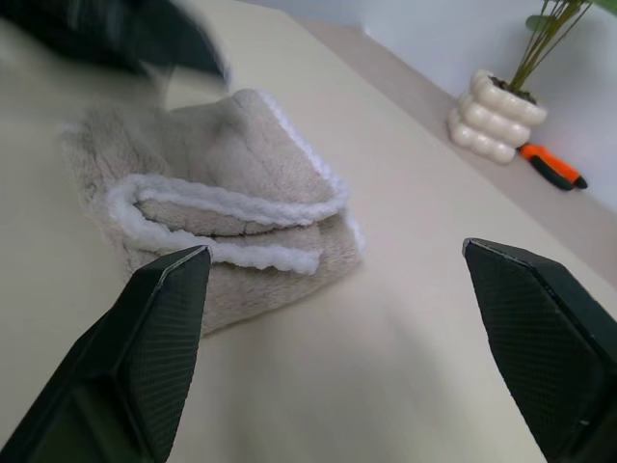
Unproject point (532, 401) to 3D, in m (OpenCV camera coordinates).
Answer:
(0.044, 0.033, 0.072)

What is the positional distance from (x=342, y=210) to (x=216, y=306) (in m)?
0.098

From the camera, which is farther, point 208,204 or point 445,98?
point 445,98

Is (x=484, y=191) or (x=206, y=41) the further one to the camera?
(x=484, y=191)

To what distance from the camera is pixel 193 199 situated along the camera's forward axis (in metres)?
0.167

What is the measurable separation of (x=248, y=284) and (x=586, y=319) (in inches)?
5.13

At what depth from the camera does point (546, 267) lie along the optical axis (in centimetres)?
7.3

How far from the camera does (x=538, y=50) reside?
44.5 cm

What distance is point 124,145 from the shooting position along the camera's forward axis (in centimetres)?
18.1

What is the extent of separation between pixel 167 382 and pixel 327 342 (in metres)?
0.115

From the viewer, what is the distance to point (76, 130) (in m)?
0.177

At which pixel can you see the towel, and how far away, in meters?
(226, 208), 0.174 meters

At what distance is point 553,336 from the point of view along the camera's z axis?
0.215 ft

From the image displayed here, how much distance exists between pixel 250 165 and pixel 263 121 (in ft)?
0.129

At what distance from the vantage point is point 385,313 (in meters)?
0.200

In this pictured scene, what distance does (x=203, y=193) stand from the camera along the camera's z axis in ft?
0.570

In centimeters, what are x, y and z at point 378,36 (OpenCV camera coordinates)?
(14.2, -37.4, 72.9)

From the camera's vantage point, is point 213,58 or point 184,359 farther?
point 213,58
